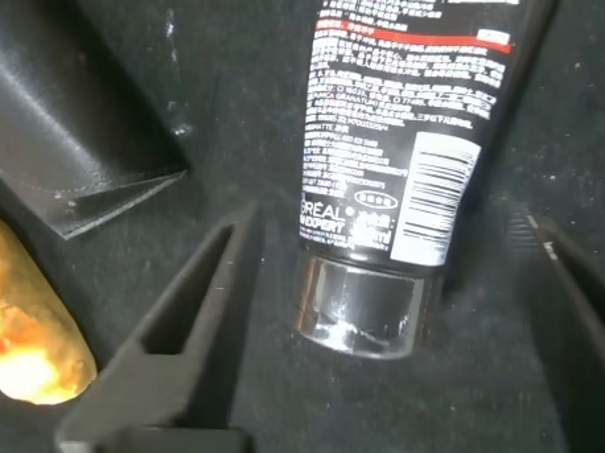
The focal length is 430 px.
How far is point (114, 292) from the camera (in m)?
0.198
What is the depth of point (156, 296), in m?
0.194
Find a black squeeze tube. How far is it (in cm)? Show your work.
Pixel: (418, 61)
Endpoints: (306, 121), (467, 184)
Apparent span = √((467 - 306)² + (184 - 121)²) = 173 px
Real span ≈ 5.1 cm
Depth = focal length · real span / apparent span = 430 · 5.1 / 173 = 12.7 cm
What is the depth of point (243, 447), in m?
0.062
